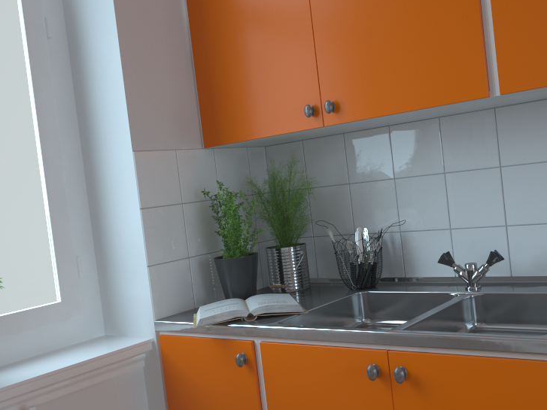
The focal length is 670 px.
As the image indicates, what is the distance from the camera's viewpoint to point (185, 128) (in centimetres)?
233

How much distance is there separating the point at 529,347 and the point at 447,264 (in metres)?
0.69

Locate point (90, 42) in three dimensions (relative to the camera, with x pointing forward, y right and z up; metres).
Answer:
(2.22, -0.60, 0.54)

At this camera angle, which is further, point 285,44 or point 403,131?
point 403,131

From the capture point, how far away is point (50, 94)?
7.22 feet

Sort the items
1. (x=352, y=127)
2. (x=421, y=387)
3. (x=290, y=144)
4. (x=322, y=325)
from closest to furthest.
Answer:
(x=421, y=387), (x=322, y=325), (x=352, y=127), (x=290, y=144)

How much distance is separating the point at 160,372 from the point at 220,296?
14.4 inches

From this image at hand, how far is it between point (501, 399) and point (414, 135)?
1.04 m

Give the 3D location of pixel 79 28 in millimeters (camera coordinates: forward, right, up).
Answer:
(2251, -650, 589)

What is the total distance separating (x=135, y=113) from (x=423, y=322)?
3.66ft

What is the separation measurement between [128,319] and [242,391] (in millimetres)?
523

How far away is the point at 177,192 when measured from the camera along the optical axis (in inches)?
89.6

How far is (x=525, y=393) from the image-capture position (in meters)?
1.42

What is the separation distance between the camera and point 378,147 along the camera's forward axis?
2345mm

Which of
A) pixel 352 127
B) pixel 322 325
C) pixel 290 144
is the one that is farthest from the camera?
pixel 290 144

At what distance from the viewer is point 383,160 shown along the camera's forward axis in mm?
2338

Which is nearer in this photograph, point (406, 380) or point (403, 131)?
point (406, 380)

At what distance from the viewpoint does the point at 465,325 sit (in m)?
1.95

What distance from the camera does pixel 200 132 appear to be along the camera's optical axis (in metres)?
2.39

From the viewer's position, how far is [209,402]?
2030 millimetres

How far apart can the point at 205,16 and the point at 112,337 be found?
1.14m

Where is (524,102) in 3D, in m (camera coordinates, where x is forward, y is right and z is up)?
(2.02, 0.76, 0.31)

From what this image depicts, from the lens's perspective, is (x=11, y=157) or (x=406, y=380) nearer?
(x=406, y=380)
